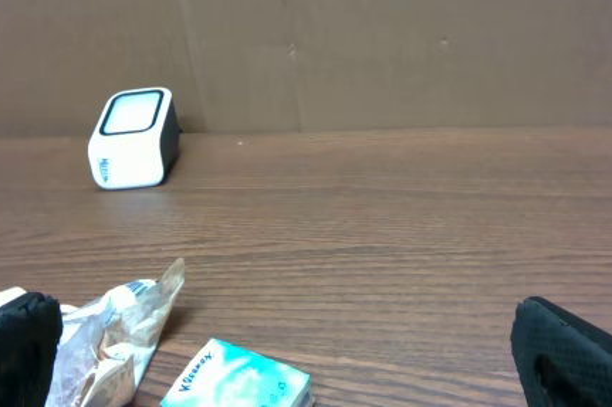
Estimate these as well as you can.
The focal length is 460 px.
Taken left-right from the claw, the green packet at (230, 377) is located 3.7 cm left.
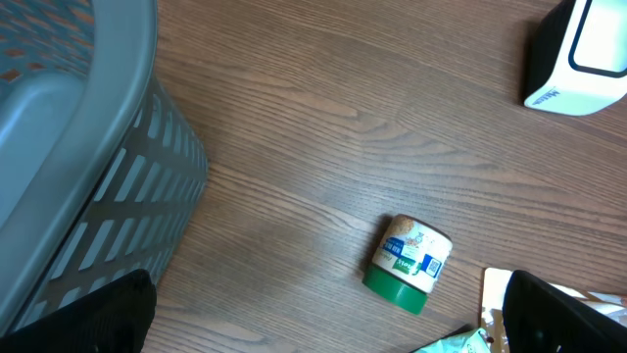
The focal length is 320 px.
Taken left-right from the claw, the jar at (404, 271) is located 8.7 cm right.
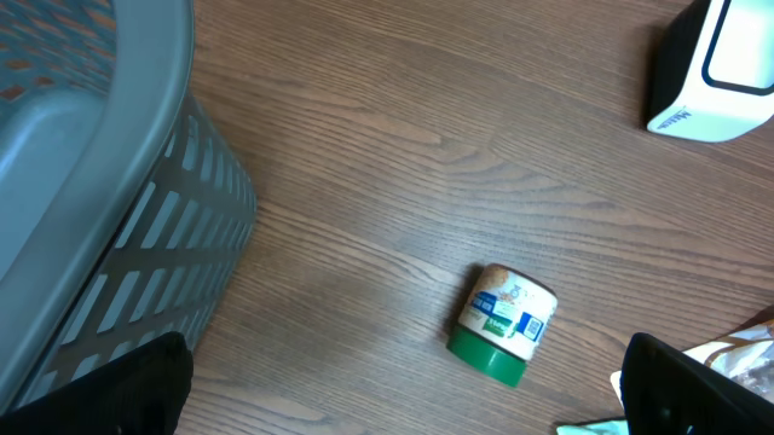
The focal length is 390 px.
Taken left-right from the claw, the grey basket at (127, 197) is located 6.5 cm left.
